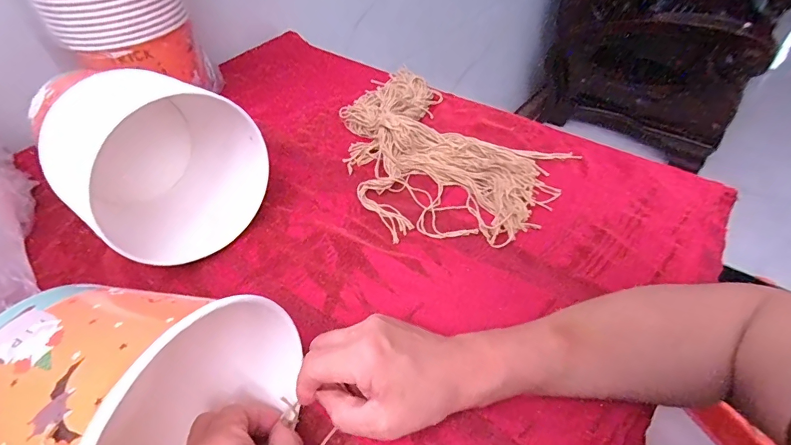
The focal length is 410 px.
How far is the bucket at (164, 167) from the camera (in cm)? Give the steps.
Opposite edges: (39, 164), (268, 164)
True size: about 23.1 cm
Size in the image = 268 - 39 = 229 px
Distance from the camera = focal length * true size / size in the image = 410 * 23.1 / 229 = 41.4 cm
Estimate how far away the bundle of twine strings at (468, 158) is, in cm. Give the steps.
Opposite edges: (344, 107), (550, 209)
True size: about 29.1 cm
Size in the image = sqrt((550 - 344)^2 + (209 - 107)^2) = 230 px
Distance from the camera = focal length * true size / size in the image = 410 * 29.1 / 230 = 51.9 cm
